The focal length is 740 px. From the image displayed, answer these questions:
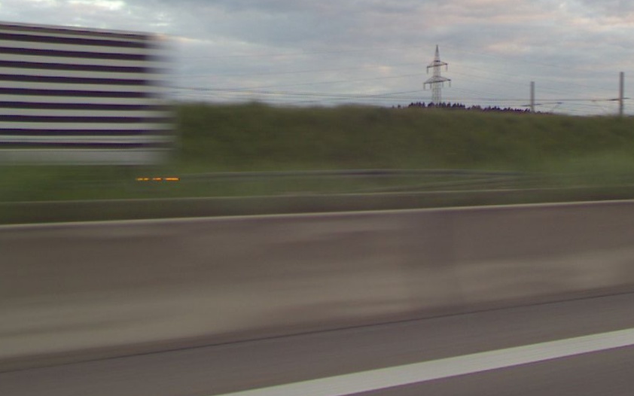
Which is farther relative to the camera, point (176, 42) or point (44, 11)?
point (176, 42)

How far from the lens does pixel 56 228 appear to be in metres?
5.05

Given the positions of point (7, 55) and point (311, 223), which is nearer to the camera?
point (311, 223)

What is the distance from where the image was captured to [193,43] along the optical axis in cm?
1746

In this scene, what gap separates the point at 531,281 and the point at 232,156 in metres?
12.2

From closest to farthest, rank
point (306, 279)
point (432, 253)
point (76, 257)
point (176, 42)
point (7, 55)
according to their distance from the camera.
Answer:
point (76, 257)
point (306, 279)
point (432, 253)
point (7, 55)
point (176, 42)

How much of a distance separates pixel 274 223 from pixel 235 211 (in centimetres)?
55

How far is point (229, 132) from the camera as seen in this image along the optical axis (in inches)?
704

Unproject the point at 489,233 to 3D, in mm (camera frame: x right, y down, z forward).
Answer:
(1503, 304, 6376)

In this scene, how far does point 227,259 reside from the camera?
5450 millimetres

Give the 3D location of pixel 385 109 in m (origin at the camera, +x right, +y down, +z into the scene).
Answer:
(3.19, -3.95, 34.14)

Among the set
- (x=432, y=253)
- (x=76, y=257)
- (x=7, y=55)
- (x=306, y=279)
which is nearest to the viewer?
(x=76, y=257)

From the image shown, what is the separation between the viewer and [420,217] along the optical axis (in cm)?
611

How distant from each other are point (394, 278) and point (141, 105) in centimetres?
1225

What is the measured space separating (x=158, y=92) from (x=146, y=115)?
0.57 m

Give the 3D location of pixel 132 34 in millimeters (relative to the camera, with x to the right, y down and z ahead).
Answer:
(-4061, -3521, 16860)

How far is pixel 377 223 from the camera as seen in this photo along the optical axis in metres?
5.93

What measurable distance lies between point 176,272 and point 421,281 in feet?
6.44

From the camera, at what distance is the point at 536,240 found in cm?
659

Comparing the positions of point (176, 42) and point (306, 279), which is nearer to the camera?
point (306, 279)

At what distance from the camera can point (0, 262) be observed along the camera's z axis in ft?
16.2

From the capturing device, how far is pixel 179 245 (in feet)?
17.5

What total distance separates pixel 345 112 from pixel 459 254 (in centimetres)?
2707
